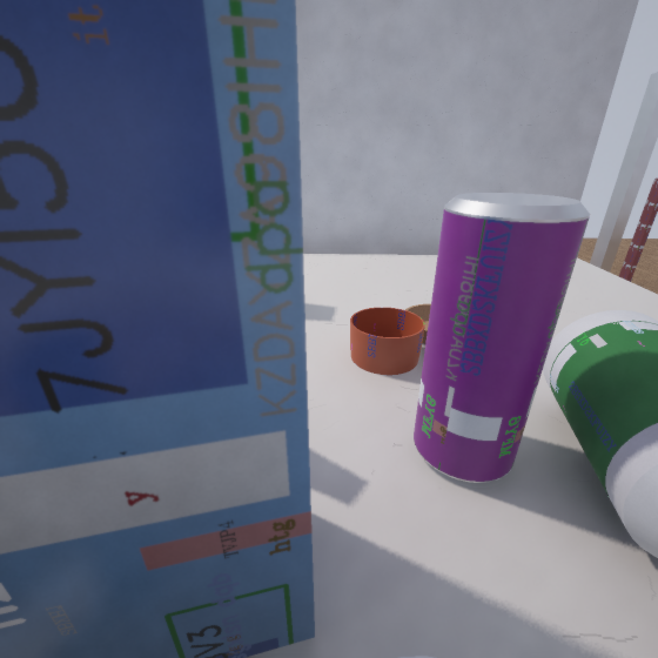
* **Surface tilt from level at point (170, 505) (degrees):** 90
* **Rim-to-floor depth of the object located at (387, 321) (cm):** 3
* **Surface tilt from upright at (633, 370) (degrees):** 53
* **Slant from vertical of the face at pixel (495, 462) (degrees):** 0
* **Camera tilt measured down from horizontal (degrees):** 26
